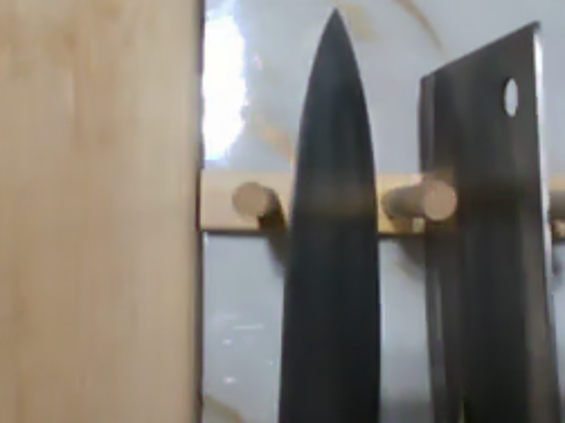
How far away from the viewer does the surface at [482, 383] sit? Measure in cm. Depth: 28.7 cm.
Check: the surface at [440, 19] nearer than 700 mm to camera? yes
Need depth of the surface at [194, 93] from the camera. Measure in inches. 13.0 in, roughly.
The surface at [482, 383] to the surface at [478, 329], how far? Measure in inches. I'd say 0.6 in.
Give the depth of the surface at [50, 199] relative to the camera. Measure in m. Roughly 0.329 m.
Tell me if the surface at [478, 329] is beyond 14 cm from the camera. yes
